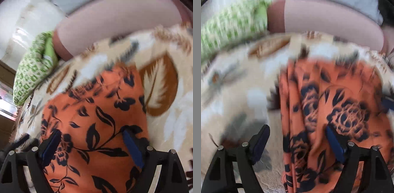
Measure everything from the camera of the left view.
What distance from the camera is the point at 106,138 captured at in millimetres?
106

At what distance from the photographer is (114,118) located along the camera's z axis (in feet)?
0.38

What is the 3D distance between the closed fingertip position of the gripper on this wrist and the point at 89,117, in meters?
0.02

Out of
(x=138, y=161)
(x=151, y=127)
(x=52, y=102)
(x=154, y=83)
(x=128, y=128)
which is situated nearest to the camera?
(x=138, y=161)

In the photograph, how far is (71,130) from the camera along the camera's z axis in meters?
0.14

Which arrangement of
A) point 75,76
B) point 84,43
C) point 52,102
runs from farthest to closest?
point 84,43, point 75,76, point 52,102

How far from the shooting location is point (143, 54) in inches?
7.72

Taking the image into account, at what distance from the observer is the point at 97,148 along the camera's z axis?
0.341 ft

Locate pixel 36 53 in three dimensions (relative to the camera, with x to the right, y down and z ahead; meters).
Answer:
(-0.317, -0.241, 0.373)

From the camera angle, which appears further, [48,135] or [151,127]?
[48,135]

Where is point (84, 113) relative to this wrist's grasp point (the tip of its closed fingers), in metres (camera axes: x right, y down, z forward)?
(-0.013, -0.021, 0.016)

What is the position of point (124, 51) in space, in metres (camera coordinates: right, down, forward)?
(0.084, -0.136, 0.239)

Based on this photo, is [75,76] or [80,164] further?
[75,76]

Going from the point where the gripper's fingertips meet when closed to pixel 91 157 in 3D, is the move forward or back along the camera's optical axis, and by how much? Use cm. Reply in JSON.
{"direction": "back", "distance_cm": 2.5}

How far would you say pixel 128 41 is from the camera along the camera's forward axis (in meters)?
0.26

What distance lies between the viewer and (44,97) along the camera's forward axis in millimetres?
376

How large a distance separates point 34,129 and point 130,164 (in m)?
0.37

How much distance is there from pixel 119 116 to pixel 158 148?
0.08 meters

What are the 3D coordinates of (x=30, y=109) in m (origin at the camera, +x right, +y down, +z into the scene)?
(-0.364, 0.066, 0.409)

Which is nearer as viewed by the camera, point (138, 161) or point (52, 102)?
point (138, 161)

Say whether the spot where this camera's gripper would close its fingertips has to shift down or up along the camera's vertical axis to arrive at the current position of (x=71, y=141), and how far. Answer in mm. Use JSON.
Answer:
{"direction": "down", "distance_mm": 23}

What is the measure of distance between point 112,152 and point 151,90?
0.417ft

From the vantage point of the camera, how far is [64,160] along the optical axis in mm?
117

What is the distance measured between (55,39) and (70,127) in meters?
0.50

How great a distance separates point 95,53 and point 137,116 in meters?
0.29

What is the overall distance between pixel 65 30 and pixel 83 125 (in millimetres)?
465

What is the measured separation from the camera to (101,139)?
10.8 cm
